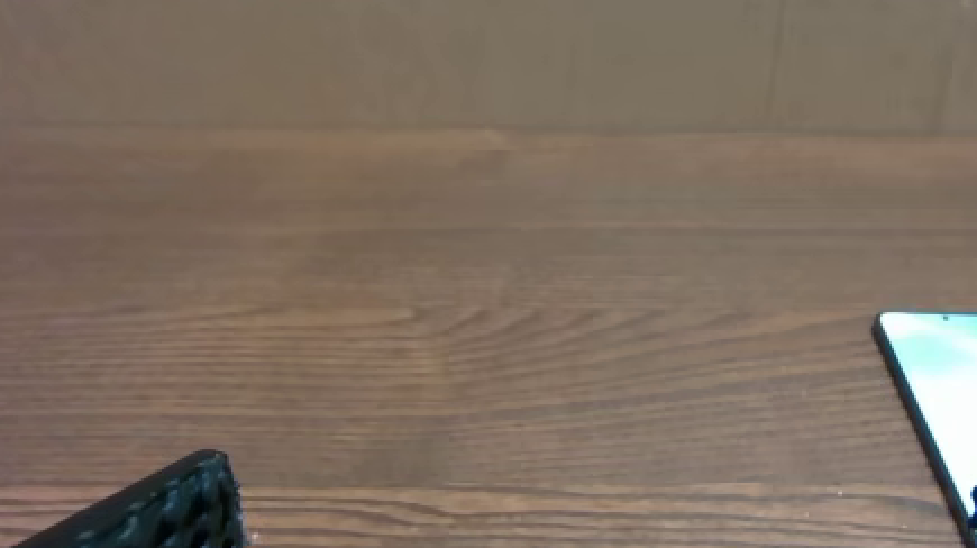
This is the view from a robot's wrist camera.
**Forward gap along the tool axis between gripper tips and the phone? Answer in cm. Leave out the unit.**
21.2

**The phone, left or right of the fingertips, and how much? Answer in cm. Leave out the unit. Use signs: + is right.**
+18.3

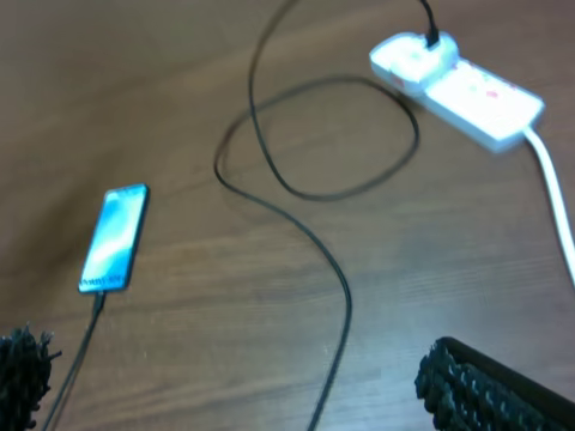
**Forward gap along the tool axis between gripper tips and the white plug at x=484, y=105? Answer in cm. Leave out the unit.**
33.7

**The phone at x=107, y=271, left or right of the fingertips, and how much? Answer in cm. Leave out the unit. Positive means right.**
-17.6

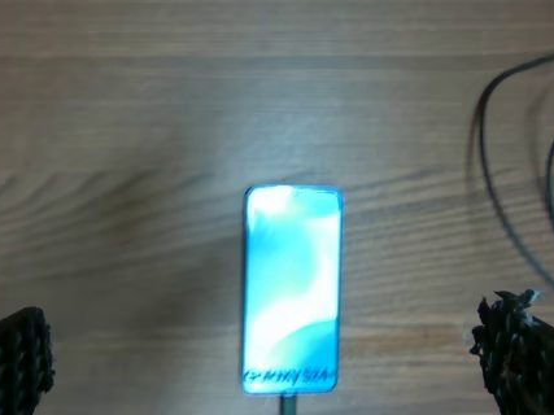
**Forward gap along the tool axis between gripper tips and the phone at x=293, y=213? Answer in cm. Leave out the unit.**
21.2

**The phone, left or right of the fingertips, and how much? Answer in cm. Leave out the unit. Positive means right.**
+3.0

